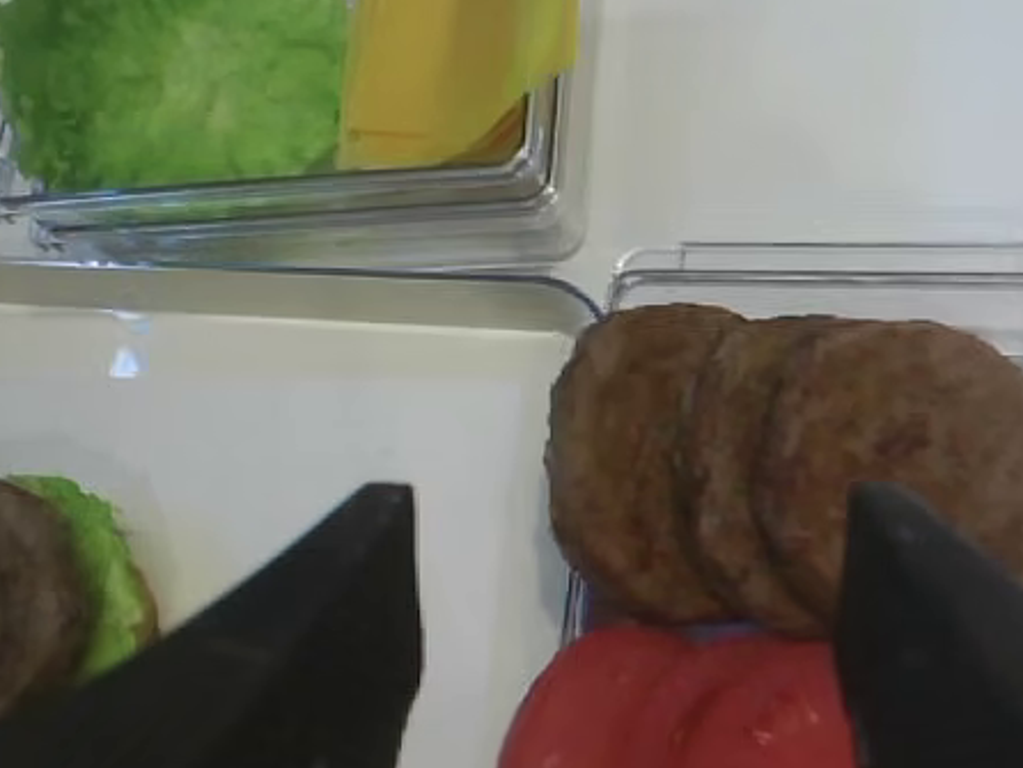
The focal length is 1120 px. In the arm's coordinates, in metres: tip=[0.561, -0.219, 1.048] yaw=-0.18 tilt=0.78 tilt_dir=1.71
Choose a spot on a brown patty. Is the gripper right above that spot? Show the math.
Brown patty: at (909, 404)
Spot straight below the gripper: (850, 679)
Offset right in the image ~ 0.024 m
Offset up in the image ~ 0.069 m
Image right, in the arm's axes = (cos(yaw), sin(yaw)) = (cos(-0.18), sin(-0.18)) = (0.984, -0.179)
Image up, in the arm's axes = (-sin(yaw), cos(yaw)) = (0.179, 0.984)
Move = offset right * image right + offset up * image up = 0.024 * (0.984, -0.179) + 0.069 * (0.179, 0.984) = (0.036, 0.064) m
New position = tip + move = (0.561, -0.219) + (0.036, 0.064) = (0.597, -0.155) m
Distance to move = sqrt(0.036**2 + 0.064**2) = 0.073 m
Lined up (within 0.02 m)? 0.073 >= 0.02, so no
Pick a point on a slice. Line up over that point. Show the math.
Slice: at (567, 732)
Spot straight below the gripper: (850, 679)
Offset right in the image ~ -0.063 m
Offset up in the image ~ -0.016 m
Image right, in the arm's axes = (cos(yaw), sin(yaw)) = (cos(-0.18), sin(-0.18)) = (0.984, -0.179)
Image up, in the arm's axes = (-sin(yaw), cos(yaw)) = (0.179, 0.984)
Move = offset right * image right + offset up * image up = -0.063 * (0.984, -0.179) + (-0.016) * (0.179, 0.984) = (-0.065, -0.004) m
New position = tip + move = (0.561, -0.219) + (-0.065, -0.004) = (0.496, -0.223) m
Distance to move = sqrt((-0.065)**2 + (-0.004)**2) = 0.065 m
Lined up already (within 0.02 m)? 0.065 >= 0.02, so no
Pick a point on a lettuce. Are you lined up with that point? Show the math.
Lettuce: at (145, 63)
Spot straight below the gripper: (850, 679)
Offset right in the image ~ -0.238 m
Offset up in the image ~ 0.217 m
Image right, in the arm's axes = (cos(yaw), sin(yaw)) = (cos(-0.18), sin(-0.18)) = (0.984, -0.179)
Image up, in the arm's axes = (-sin(yaw), cos(yaw)) = (0.179, 0.984)
Move = offset right * image right + offset up * image up = -0.238 * (0.984, -0.179) + 0.217 * (0.179, 0.984) = (-0.195, 0.256) m
New position = tip + move = (0.561, -0.219) + (-0.195, 0.256) = (0.366, 0.037) m
Distance to move = sqrt((-0.195)**2 + 0.256**2) = 0.322 m
Lined up (within 0.02 m)? 0.322 >= 0.02, so no
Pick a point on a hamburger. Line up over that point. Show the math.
Hamburger: at (21, 594)
Spot straight below the gripper: (850, 679)
Offset right in the image ~ -0.243 m
Offset up in the image ~ 0.025 m
Image right, in the arm's axes = (cos(yaw), sin(yaw)) = (cos(-0.18), sin(-0.18)) = (0.984, -0.179)
Image up, in the arm's axes = (-sin(yaw), cos(yaw)) = (0.179, 0.984)
Move = offset right * image right + offset up * image up = -0.243 * (0.984, -0.179) + 0.025 * (0.179, 0.984) = (-0.235, 0.068) m
New position = tip + move = (0.561, -0.219) + (-0.235, 0.068) = (0.326, -0.151) m
Distance to move = sqrt((-0.235)**2 + 0.068**2) = 0.245 m
Lined up already (within 0.02 m)? 0.245 >= 0.02, so no
